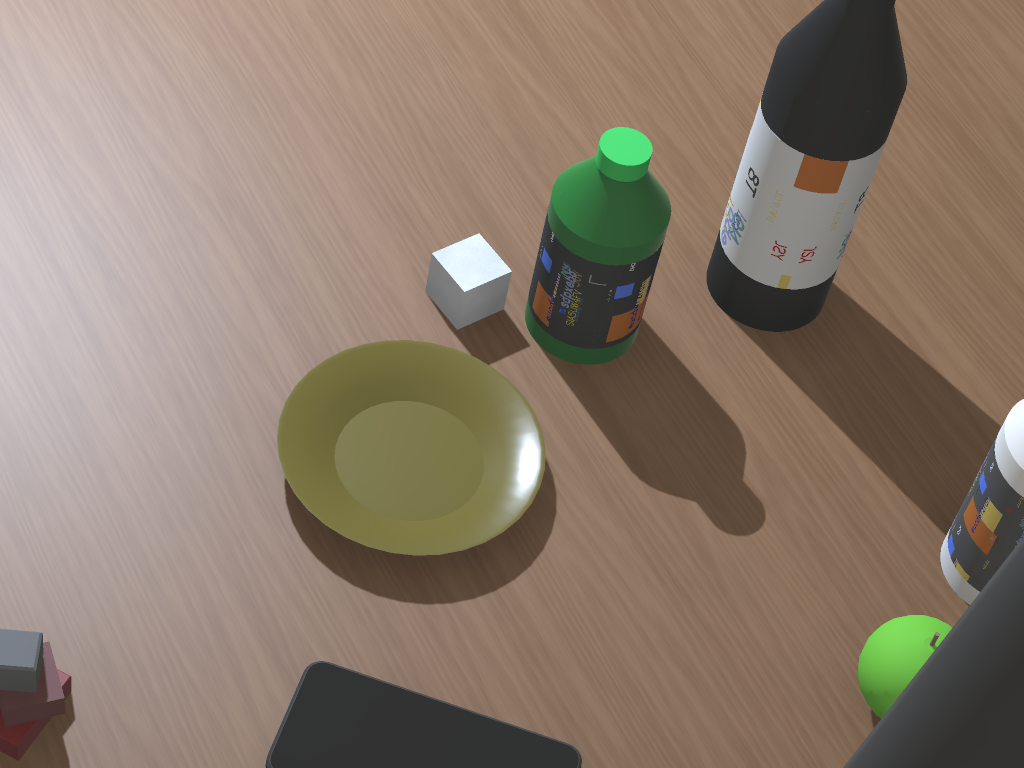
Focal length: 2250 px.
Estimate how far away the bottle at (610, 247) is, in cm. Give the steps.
Real size ≈ 6.8 cm
Edges: (543, 230), (658, 259)
Apparent size = √((658 − 543)² + (259 − 230)²) = 119 px
Distance = focal length × real size / apparent size = 2250 × 6.8 / 119 = 128.6 cm
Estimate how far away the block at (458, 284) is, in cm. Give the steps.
Real size ≈ 5.2 cm
Edges: (430, 297), (505, 264)
Apparent size = √((505 − 430)² + (297 − 264)²) = 82 px
Distance = focal length × real size / apparent size = 2250 × 5.2 / 82 = 142.7 cm
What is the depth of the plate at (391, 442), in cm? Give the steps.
Real size ≈ 15.1 cm
Edges: (280, 415), (541, 480)
Apparent size = √((541 − 280)² + (480 − 415)²) = 269 px
Distance = focal length × real size / apparent size = 2250 × 15.1 / 269 = 126.3 cm
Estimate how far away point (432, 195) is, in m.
1.414
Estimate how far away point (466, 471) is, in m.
1.277
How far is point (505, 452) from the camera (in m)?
1.281
